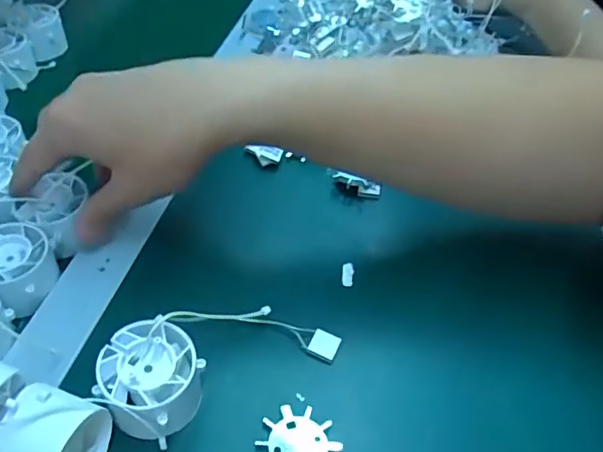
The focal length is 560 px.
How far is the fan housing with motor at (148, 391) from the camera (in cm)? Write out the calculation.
Endpoints: (190, 337), (115, 423)
Physical size ≈ 5.9 cm
Apparent size = sqrt((190 - 115)^2 + (423 - 337)^2) = 114 px
Depth = focal length * physical size / apparent size = 560 * 5.9 / 114 = 29.0 cm
